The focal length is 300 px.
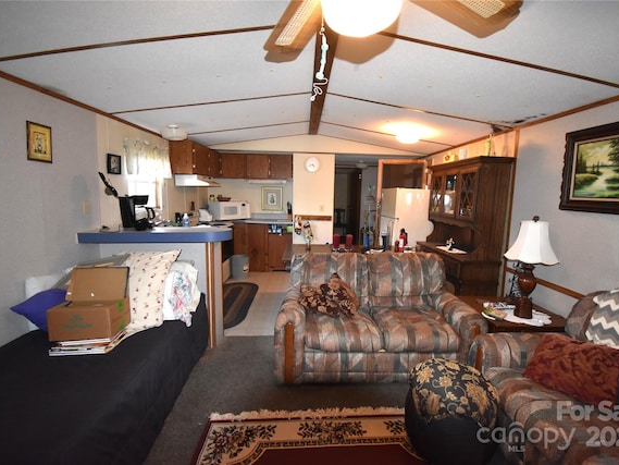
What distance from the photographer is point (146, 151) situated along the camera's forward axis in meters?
3.53

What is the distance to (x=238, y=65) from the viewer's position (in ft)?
6.95

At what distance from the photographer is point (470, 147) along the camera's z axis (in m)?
3.77

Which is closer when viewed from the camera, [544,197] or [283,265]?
[544,197]

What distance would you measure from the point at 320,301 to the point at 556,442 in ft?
5.38

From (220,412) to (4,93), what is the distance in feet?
8.00

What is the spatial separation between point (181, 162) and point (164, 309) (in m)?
2.69

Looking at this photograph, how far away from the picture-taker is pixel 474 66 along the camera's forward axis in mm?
1872

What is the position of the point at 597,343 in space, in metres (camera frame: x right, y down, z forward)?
(1.70, 0.65, 1.70)

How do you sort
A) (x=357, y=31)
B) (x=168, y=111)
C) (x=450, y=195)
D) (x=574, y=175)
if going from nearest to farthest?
1. (x=357, y=31)
2. (x=574, y=175)
3. (x=168, y=111)
4. (x=450, y=195)

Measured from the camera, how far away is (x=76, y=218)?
2.57 metres

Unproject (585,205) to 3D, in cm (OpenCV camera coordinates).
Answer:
(203, -20, 213)

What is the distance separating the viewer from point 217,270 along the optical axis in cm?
295

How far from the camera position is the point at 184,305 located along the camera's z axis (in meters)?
2.37

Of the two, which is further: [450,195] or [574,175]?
[450,195]

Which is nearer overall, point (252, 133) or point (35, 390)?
point (35, 390)

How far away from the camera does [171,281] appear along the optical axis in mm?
2344

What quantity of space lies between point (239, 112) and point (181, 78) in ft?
3.84

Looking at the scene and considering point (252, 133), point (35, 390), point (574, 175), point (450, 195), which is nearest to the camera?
point (35, 390)

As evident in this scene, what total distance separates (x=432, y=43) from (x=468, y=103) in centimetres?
107

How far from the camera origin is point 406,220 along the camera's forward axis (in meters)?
4.36

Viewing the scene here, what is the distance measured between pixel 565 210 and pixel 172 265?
321cm

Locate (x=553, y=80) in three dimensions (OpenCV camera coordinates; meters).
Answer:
(1.57, -0.98, 1.87)
